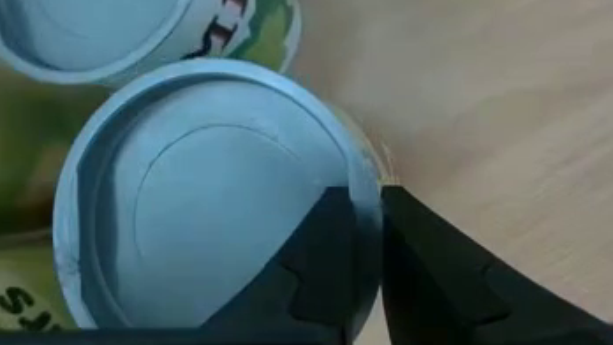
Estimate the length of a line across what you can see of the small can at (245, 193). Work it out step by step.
Actual span ≈ 6.3 cm
Opposite edges: (56, 195), (379, 192)
Span in the image = √((379 - 56)² + (195 - 192)²) = 323 px
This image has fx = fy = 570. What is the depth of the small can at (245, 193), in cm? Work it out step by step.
Distance from the camera = focal length · actual span / span in the image = 570 · 6.3 / 323 = 11.1 cm
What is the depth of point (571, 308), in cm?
6.3
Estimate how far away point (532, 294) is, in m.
0.065
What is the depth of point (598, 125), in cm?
18.0
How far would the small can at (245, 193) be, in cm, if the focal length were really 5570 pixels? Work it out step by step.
Distance from the camera = focal length · actual span / span in the image = 5570 · 6.3 / 323 = 108.6 cm
